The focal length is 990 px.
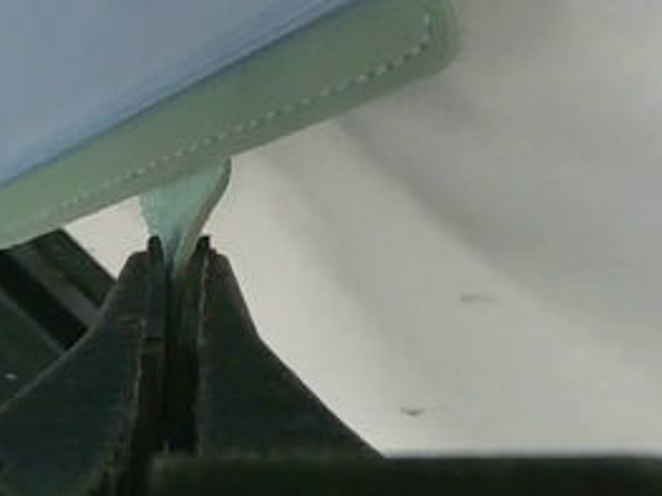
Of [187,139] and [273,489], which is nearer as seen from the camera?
[273,489]

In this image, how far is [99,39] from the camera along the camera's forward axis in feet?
0.466

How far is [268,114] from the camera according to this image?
0.432ft

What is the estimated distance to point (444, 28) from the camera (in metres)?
0.116

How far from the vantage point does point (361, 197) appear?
18.5cm

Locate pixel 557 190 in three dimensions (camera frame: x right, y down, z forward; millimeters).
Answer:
(37, -10, 170)

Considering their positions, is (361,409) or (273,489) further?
(361,409)

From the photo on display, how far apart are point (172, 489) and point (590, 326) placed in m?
0.159

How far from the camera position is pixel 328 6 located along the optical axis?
121 mm

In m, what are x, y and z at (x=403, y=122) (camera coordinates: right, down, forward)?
(0.012, -0.022, 0.172)

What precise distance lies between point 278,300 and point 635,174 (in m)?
0.078

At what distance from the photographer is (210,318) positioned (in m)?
0.112

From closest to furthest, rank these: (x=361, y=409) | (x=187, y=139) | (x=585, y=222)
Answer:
(x=187, y=139)
(x=585, y=222)
(x=361, y=409)

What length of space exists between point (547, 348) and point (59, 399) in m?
0.121

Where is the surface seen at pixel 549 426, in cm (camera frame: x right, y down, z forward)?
(4.2, 3.4, 20.4)

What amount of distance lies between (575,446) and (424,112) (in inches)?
3.06

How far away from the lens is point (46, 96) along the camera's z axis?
0.150m

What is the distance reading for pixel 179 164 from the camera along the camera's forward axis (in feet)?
0.461

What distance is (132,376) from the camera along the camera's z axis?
95mm

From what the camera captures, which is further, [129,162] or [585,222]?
[585,222]

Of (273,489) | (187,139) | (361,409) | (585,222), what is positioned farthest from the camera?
(361,409)

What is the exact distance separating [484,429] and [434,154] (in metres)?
0.065
